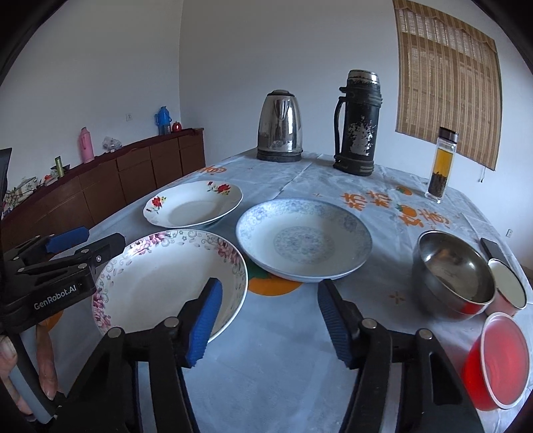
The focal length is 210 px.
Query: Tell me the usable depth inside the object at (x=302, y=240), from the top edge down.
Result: 2.7 cm
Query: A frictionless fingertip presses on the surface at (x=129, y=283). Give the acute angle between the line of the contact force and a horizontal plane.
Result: 71 degrees
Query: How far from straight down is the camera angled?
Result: 60 degrees
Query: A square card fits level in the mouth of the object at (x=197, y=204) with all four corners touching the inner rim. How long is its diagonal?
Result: 15.6 cm
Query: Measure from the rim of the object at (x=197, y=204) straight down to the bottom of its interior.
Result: 2.4 cm
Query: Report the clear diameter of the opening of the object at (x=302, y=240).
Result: 16.6 cm
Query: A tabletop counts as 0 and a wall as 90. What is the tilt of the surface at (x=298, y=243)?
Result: 2 degrees
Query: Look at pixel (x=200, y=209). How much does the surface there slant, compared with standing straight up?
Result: 89 degrees
